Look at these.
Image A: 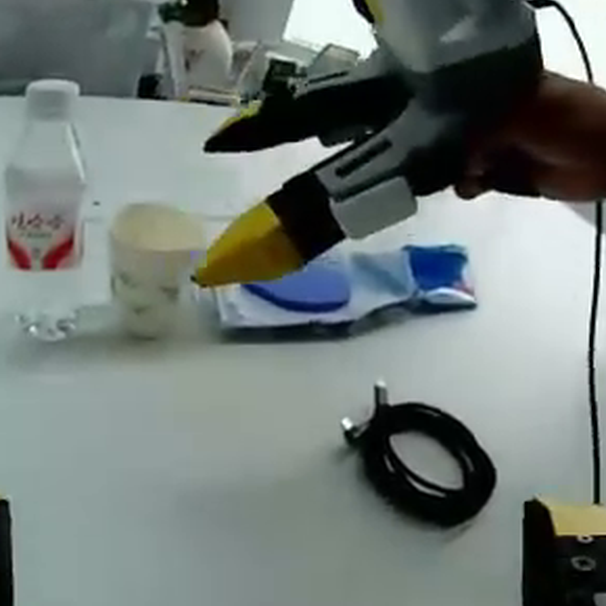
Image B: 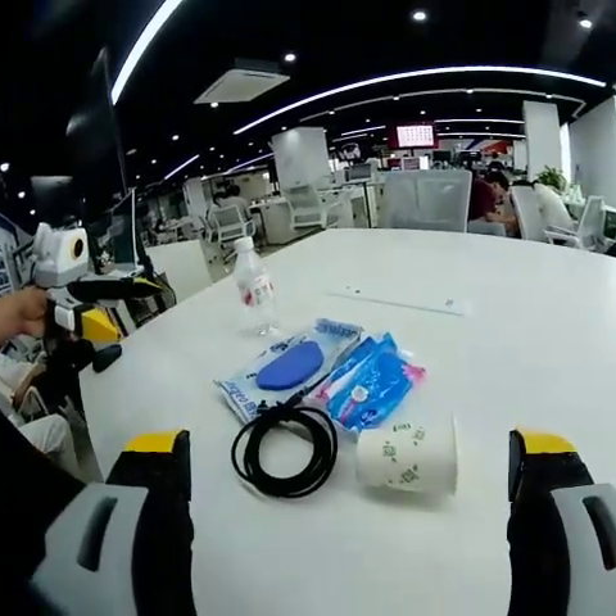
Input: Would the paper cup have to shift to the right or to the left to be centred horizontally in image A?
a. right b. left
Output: a.
